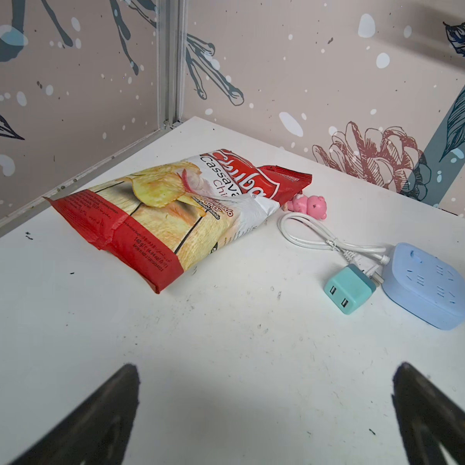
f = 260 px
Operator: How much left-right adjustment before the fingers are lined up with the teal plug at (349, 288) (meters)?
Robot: 0.100 meters to the right
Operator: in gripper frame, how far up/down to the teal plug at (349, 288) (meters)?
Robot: 0.103 meters down
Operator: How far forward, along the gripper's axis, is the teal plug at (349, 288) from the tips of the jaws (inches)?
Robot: approximately 6.8 inches
